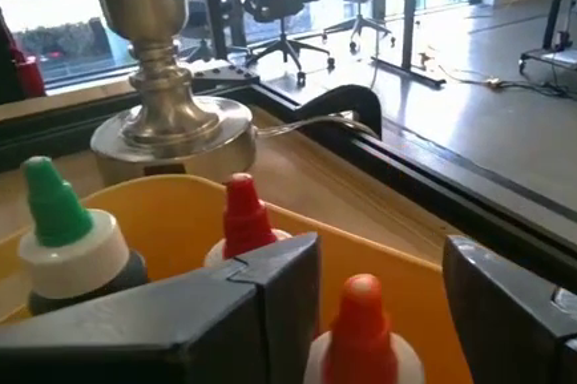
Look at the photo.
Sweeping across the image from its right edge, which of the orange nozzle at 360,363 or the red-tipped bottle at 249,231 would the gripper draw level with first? The orange nozzle
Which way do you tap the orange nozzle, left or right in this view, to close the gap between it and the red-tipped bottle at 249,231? Left
